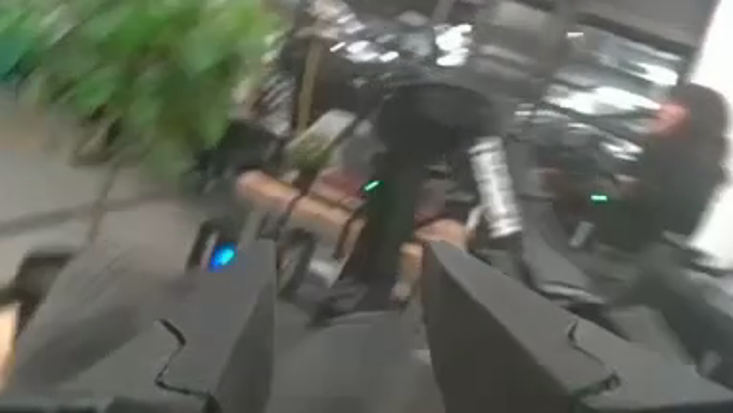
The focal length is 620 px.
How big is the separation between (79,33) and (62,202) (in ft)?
10.906

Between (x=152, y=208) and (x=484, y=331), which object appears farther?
(x=152, y=208)

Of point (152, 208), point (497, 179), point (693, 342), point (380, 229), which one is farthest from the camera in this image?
point (152, 208)

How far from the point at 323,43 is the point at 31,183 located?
2.191 meters

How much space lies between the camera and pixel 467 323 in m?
0.087

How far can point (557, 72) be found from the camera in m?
4.357

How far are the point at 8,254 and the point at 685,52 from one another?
4210 mm

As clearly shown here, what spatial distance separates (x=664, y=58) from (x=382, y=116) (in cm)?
421.0

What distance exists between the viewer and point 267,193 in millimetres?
1964

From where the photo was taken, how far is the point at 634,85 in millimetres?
4336

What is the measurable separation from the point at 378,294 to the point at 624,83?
415.0 cm

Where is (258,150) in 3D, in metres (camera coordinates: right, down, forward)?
(-0.783, -0.399, 4.377)

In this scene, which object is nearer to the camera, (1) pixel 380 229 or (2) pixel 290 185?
(1) pixel 380 229

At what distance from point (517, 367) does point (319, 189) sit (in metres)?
2.164

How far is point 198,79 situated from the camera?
1.694 feet

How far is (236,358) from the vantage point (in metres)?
0.068

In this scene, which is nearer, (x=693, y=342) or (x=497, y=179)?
(x=693, y=342)

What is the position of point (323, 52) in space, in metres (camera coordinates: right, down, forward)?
(-0.322, -1.116, 4.450)

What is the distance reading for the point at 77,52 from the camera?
471 mm

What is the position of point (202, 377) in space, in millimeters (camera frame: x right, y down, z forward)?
(-16, 17, 61)

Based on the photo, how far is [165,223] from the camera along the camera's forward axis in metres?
3.700

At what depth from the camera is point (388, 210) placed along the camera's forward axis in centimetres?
65.4

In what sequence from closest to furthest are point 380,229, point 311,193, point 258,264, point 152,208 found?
point 258,264 → point 380,229 → point 311,193 → point 152,208
